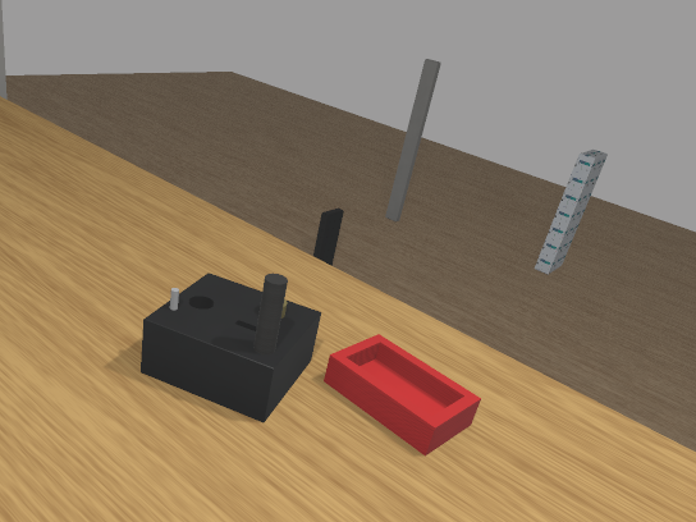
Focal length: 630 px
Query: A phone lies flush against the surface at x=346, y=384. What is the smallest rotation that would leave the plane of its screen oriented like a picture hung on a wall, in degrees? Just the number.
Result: 0
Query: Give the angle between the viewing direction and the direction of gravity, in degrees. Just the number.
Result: 66
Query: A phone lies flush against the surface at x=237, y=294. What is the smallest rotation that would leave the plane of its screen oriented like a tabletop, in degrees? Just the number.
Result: 0
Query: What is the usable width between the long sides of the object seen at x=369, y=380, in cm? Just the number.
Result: 4
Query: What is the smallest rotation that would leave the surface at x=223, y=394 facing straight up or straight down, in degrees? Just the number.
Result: 90
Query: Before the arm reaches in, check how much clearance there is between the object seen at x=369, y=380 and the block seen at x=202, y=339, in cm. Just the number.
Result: 2
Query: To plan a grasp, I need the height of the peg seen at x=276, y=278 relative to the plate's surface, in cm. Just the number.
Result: 5
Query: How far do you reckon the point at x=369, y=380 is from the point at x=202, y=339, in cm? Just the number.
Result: 12
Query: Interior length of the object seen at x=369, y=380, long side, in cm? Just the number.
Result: 8
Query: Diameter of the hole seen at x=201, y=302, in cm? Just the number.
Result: 2
